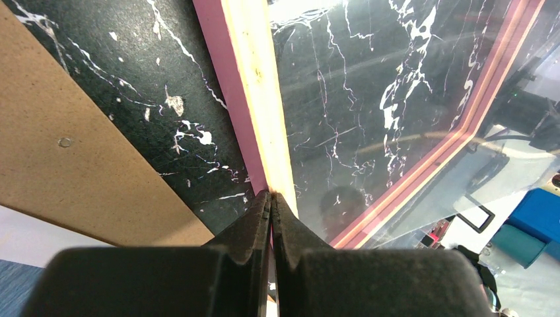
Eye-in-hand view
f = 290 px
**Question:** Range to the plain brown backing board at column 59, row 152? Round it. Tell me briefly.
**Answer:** 3 inches, roughly.

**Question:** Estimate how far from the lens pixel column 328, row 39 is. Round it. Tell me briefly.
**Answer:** Its depth is about 6 inches.

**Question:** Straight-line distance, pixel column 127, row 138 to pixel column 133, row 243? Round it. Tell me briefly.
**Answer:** About 2 inches apart.

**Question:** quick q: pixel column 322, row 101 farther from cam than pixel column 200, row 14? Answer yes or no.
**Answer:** yes

